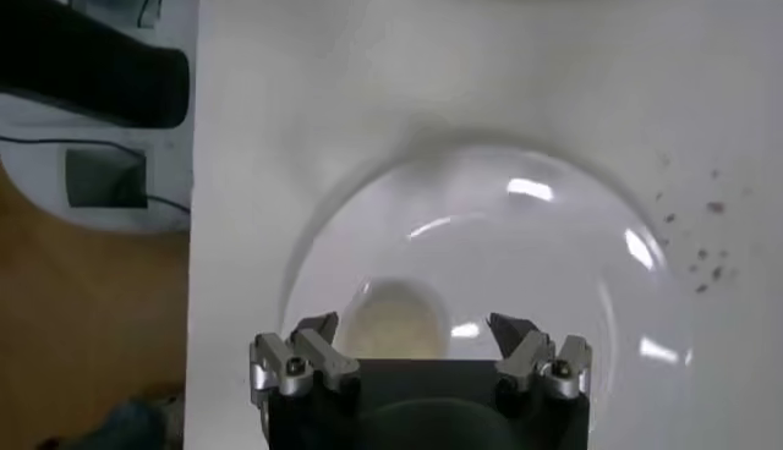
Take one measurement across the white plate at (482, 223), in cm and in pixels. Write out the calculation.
Real size ≈ 30.5 cm
Edge pixels: (333, 212), (690, 348)
Size in pixels = √((690 − 333)² + (348 − 212)²) = 382 px
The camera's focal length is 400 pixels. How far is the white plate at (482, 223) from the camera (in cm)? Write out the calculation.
Depth = focal length × real size / size in pixels = 400 × 30.5 / 382 = 31.9 cm
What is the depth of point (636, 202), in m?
0.319
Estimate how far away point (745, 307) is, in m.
0.322
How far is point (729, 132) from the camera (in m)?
0.327
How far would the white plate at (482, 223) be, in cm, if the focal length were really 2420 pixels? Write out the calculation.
Depth = focal length × real size / size in pixels = 2420 × 30.5 / 382 = 193.2 cm
